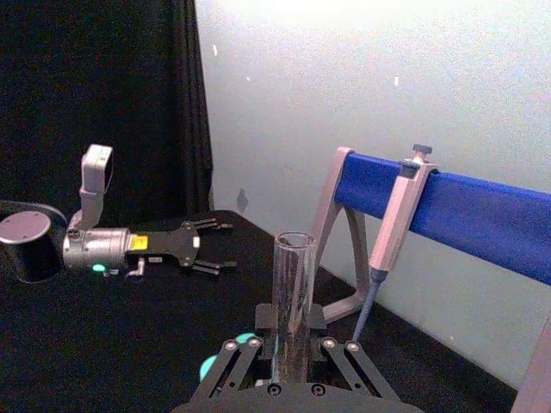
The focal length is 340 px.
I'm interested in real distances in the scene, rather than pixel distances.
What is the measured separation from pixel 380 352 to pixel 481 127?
323mm

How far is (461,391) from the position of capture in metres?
0.409

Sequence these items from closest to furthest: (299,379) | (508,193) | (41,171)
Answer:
(299,379) → (508,193) → (41,171)

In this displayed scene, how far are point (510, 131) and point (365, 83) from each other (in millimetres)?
228

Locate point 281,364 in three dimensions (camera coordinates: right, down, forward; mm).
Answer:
(3, 67, 143)

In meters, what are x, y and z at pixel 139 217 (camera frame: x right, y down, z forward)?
(-0.428, 0.034, 1.077)

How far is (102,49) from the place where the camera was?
0.900 meters

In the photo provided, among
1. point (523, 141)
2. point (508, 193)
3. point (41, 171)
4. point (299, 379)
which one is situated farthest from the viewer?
point (41, 171)

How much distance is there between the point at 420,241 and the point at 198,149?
772mm

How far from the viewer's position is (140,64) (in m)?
0.958

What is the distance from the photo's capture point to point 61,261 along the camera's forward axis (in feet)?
1.466

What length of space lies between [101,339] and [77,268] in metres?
0.117

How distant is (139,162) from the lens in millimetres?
1030

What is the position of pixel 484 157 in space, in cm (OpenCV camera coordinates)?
(25.5, -6.0, 40.7)

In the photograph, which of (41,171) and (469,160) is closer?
(469,160)

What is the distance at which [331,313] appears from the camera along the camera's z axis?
1.754 feet

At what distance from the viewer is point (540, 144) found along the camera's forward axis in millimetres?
356

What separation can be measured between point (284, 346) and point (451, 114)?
40.5cm

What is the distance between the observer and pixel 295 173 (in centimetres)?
73.9

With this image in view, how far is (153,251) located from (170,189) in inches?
26.55

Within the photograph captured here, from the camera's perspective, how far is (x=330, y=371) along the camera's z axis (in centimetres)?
13.0

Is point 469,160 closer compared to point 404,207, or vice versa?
point 404,207

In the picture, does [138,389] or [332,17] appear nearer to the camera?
[138,389]
